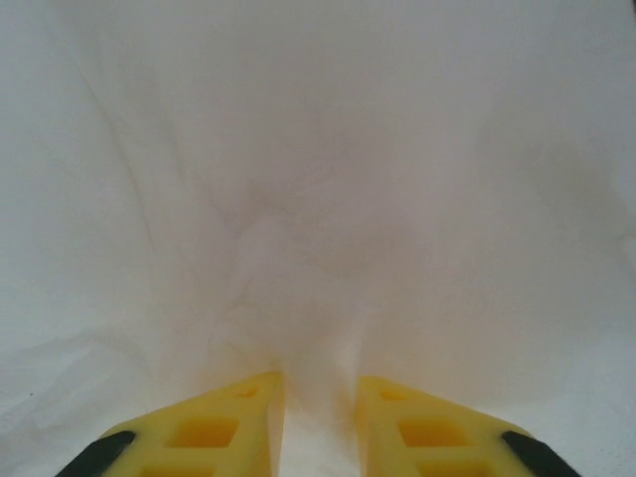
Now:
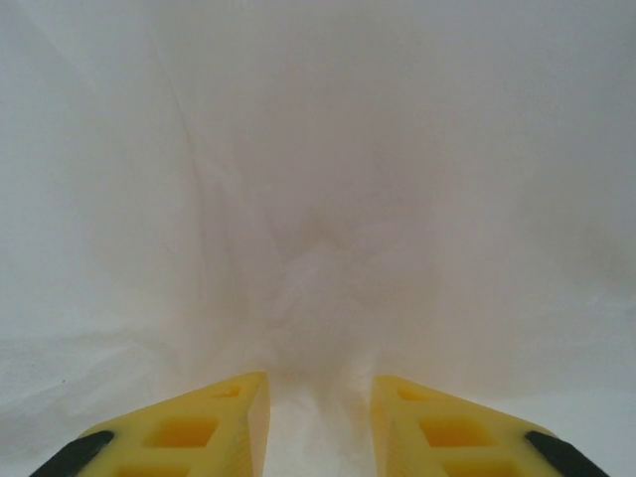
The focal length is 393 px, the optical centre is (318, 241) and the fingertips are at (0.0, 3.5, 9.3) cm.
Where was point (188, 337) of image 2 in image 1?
[148, 332]
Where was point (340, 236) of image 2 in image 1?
[286, 201]
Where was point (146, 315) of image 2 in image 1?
[102, 314]
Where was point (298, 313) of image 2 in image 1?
[256, 291]
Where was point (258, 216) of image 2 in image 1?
[197, 193]
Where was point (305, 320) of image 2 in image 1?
[264, 297]
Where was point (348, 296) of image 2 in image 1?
[305, 265]
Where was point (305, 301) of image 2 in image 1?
[261, 277]
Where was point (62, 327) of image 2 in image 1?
[17, 338]
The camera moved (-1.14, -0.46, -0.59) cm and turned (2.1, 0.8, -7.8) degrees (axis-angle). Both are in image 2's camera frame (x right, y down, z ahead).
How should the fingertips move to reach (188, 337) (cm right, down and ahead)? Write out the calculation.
Match in image 1: (148, 332)
Lens distortion: small
Without the rotation = (148, 332) rotated by (-2.1, -0.8, 7.8) degrees = (128, 323)
Shift in x = 128 - 188 = -60 px
Pixels from centre = 128 - 318 = -190 px
Depth = (focal length * move right - pixels from centre * move ahead) / shift = (393 * (-1.14) - (-190) * (-0.59)) / (-60) = (-448.02 - 112.1) / (-60) = -560.12 / (-60) = 9.3 cm
Right of the camera = (x - centre x) * depth / focal length = (188 - 318) * 9.3 / 393 = -3.1 cm
Down from the camera = (y - centre y) * depth / focal length = (337 - 241) * 9.3 / 393 = 2.3 cm
From the fingertips = (right, down, depth) - fingertips = (-3.1, 2.3, 9.3) - (0.0, 3.5, 9.3) = (-3.1, -1.2, 0.0) cm
Between the fingers? maybe
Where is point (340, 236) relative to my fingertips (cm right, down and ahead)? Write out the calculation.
Match in image 1: (286, 201)
Lens distortion: small
Without the rotation = (286, 201) rotated by (-2.1, -0.8, 7.8) degrees = (285, 211)
Shift in x = 285 - 340 = -55 px
Pixels from centre = 285 - 318 = -33 px
Depth = (focal length * move right - pixels from centre * move ahead) / shift = (393 * (-1.14) - (-33) * (-0.59)) / (-55) = (-448.02 - 19.47) / (-55) = -467.49 / (-55) = 8.5 cm
Right of the camera = (x - centre x) * depth / focal length = (340 - 318) * 8.5 / 393 = 0.5 cm
Down from the camera = (y - centre y) * depth / focal length = (236 - 241) * 8.5 / 393 = -0.1 cm
From the fingertips = (right, down, depth) - fingertips = (0.5, -0.1, 8.5) - (0.0, 3.5, 9.3) = (0.5, -3.6, -0.8) cm
Between the fingers? no
